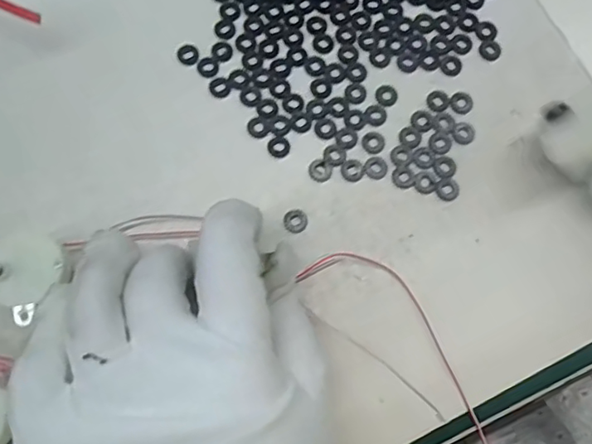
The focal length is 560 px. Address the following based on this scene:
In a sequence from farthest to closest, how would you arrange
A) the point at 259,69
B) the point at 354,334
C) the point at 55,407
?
the point at 259,69 > the point at 354,334 > the point at 55,407

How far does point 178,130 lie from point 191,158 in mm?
16

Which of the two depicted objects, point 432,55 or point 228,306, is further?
point 432,55

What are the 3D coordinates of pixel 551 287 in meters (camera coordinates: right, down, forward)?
(0.113, 0.029, 0.249)

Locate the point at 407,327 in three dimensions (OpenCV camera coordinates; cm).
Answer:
(4.8, 4.6, 24.4)

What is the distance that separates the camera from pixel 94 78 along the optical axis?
0.27 m

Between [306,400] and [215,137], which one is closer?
[306,400]

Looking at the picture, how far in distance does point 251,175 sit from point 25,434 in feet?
0.45

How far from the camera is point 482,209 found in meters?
0.26

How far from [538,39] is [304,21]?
0.378ft

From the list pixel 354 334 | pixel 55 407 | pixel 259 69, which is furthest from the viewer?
pixel 259 69

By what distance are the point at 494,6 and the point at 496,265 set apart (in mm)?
131

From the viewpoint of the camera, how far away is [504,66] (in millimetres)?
273

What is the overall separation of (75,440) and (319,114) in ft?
0.56

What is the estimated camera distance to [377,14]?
0.28 m

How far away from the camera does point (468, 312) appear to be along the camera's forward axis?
246mm

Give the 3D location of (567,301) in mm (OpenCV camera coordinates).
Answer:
(120, 35, 248)

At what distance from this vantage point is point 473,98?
0.881ft

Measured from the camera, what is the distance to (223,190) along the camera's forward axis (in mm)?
256

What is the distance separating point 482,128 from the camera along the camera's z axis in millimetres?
265

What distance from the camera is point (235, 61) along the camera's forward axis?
272 millimetres

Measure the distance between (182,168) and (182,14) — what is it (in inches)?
3.17
